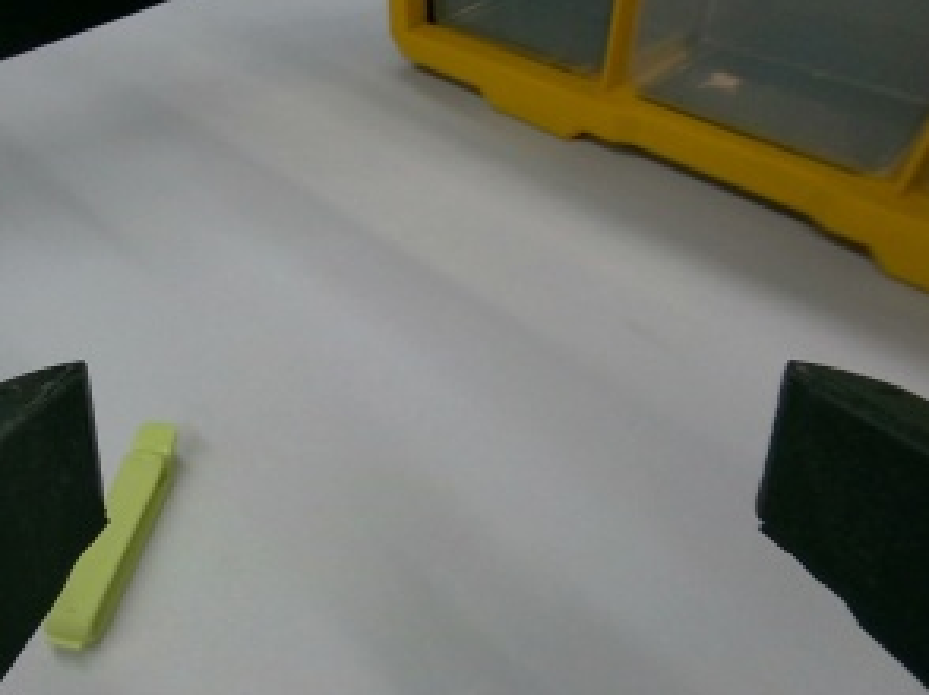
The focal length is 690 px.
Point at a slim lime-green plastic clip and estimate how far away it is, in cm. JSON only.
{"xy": [99, 579], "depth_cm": 18.1}
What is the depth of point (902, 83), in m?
0.221
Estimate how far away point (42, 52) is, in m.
0.460
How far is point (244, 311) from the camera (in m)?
0.259
